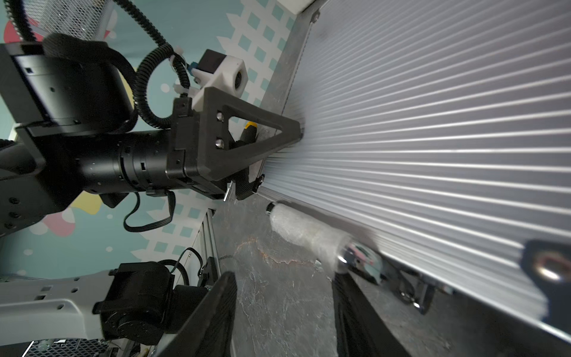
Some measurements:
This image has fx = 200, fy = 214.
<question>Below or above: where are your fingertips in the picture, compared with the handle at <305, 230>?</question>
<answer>below</answer>
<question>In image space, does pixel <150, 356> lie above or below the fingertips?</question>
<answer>below</answer>
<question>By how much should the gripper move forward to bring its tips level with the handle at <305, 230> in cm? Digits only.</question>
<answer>1.7</answer>
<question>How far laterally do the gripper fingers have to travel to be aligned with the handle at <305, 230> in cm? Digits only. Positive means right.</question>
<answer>1.2</answer>
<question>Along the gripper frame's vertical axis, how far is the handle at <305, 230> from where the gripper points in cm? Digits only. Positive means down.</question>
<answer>-1.8</answer>
